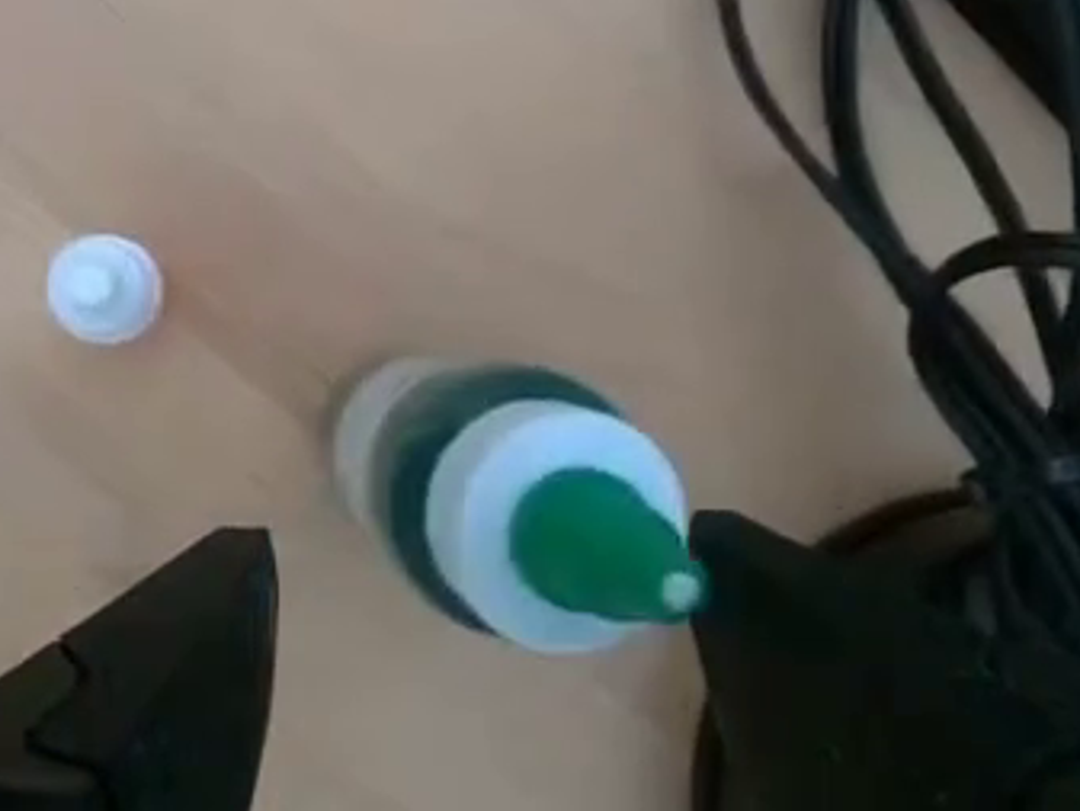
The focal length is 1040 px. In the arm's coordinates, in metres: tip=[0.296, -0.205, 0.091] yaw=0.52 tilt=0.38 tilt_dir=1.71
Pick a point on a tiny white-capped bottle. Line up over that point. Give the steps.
Tiny white-capped bottle: pixel (100, 286)
Where the gripper would land: (488, 548)
Error right in the image ≈ -0.046 m
Error up in the image ≈ 0.031 m
Image right, in the arm's axes = (cos(yaw), sin(yaw)) = (cos(0.52), sin(0.52)) = (0.868, 0.497)
Image up, in the arm's axes = (-sin(yaw), cos(yaw)) = (-0.497, 0.868)
Move = error right × image right + error up × image up = -0.046 × (0.868, 0.497) + 0.031 × (-0.497, 0.868) = (-0.055, 0.004) m
New position = tip + move = (0.296, -0.205) + (-0.055, 0.004) = (0.241, -0.201) m
Length of the move = √((-0.055)² + 0.004²) = 0.055 m
Lined up to begin with (within 0.02 m)? 0.055 ≥ 0.02, so no
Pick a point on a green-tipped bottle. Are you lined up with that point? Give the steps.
Green-tipped bottle: pixel (527, 514)
Where the gripper would land: (488, 548)
Error right in the image ≈ 0.002 m
Error up in the image ≈ 0.004 m
Image right, in the arm's axes = (cos(yaw), sin(yaw)) = (cos(0.52), sin(0.52)) = (0.868, 0.497)
Image up, in the arm's axes = (-sin(yaw), cos(yaw)) = (-0.497, 0.868)
Move = error right × image right + error up × image up = 0.002 × (0.868, 0.497) + 0.004 × (-0.497, 0.868) = (0.000, 0.004) m
New position = tip + move = (0.296, -0.205) + (0.000, 0.004) = (0.296, -0.201) m
Length of the move = √(0.000² + 0.004²) = 0.004 m
Lined up (within 0.02 m)? 0.004 < 0.02, so yes
